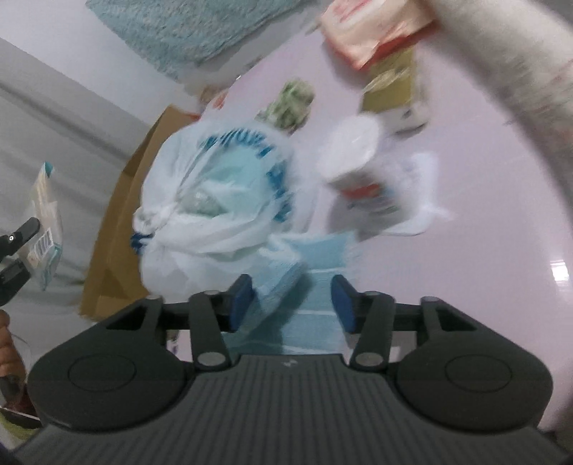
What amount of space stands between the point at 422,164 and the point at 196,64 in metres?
1.857

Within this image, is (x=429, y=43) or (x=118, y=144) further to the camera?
(x=118, y=144)

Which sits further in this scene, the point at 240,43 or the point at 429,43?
the point at 240,43

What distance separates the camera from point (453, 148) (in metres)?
0.167

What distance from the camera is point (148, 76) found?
160.9 centimetres

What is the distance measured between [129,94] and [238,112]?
5.450ft

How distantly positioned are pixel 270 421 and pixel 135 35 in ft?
6.975

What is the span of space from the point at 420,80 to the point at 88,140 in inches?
80.37

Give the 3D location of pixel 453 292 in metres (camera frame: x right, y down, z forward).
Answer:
(0.097, 0.043, 0.136)

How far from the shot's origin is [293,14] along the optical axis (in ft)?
4.010

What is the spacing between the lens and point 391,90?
19.6 cm

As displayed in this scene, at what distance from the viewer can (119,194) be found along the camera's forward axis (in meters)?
0.528

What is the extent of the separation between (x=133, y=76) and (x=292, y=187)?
2.030m

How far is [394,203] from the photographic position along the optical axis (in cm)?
16.5

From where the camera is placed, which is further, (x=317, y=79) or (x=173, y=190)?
(x=317, y=79)

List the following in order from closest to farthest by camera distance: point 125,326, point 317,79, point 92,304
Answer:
point 125,326, point 317,79, point 92,304

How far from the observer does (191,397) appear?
0.044 meters

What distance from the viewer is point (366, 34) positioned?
9.50 inches

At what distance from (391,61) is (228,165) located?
18.7 cm

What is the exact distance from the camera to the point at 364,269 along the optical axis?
0.189 metres

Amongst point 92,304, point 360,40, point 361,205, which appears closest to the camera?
point 361,205

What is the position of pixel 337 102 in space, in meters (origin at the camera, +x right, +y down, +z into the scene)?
(0.055, -0.141, 0.295)

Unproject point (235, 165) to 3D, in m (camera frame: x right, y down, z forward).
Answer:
(-0.052, -0.052, 0.243)
